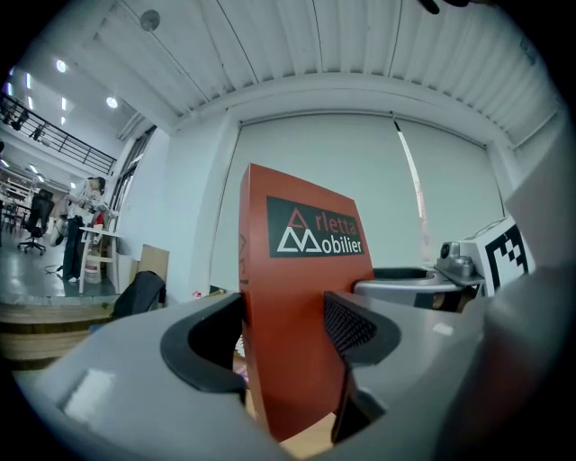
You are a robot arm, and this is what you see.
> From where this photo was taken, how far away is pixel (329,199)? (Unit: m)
Somewhere near 0.133 m.
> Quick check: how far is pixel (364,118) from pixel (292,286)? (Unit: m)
1.703 m or so.
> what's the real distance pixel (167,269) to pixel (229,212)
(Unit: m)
It comes to 0.789 m.
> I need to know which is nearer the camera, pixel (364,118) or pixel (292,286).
Pixel (292,286) is nearer the lens.
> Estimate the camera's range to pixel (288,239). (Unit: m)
The camera is 0.101 m from pixel (288,239).
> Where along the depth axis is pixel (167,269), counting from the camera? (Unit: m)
0.990 m from the camera.
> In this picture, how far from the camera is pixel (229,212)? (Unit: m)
Depth: 1.174 m.
